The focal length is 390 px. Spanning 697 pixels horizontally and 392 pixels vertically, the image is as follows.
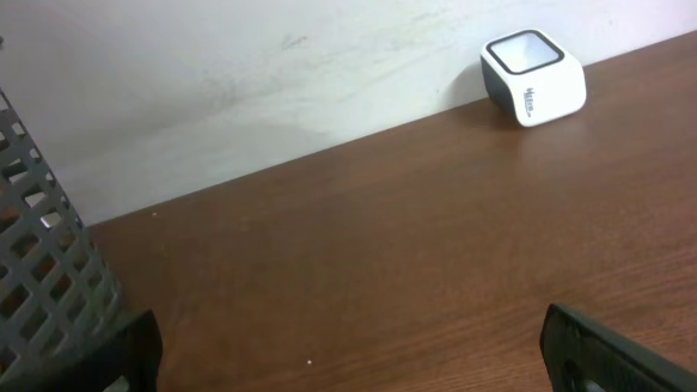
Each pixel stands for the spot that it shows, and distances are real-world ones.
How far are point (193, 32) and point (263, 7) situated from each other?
107mm

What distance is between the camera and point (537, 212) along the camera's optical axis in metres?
0.36

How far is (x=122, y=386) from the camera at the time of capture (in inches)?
3.28

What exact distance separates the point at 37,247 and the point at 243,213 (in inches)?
9.91

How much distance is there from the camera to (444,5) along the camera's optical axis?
1.761 ft

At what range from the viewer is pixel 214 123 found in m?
0.61

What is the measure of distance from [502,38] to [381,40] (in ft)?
0.55

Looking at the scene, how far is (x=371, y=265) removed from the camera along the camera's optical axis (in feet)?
1.21

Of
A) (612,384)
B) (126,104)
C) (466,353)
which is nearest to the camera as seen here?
(612,384)

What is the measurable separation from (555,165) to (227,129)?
466 mm

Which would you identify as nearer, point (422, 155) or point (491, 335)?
point (491, 335)

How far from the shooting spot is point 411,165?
503 mm

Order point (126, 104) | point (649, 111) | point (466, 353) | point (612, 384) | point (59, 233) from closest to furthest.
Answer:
1. point (612, 384)
2. point (466, 353)
3. point (59, 233)
4. point (649, 111)
5. point (126, 104)

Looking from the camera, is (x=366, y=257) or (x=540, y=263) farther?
(x=366, y=257)

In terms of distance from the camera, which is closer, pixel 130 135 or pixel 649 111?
pixel 649 111

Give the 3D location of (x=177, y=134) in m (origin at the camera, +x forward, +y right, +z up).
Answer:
(0.616, -0.271, 0.098)

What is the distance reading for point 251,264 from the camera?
0.43 metres

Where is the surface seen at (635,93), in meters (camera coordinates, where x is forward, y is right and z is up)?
(0.473, 0.358, 0.128)

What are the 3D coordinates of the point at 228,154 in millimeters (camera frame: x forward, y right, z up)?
(636, -195, 68)

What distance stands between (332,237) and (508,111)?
291 mm

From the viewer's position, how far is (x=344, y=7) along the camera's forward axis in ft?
1.75

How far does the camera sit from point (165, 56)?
0.56 metres

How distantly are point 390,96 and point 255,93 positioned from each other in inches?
8.12
